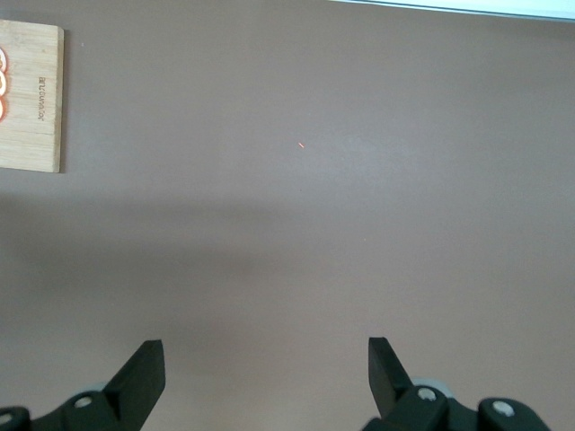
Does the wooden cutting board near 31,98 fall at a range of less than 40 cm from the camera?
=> No
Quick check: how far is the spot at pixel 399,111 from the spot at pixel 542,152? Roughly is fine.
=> About 25 cm
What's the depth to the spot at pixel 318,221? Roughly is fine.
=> About 59 cm
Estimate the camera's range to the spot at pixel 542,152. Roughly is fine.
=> About 58 cm
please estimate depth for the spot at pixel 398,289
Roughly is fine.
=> About 60 cm
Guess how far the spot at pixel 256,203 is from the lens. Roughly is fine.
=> About 59 cm
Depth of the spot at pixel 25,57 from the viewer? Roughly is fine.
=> About 56 cm
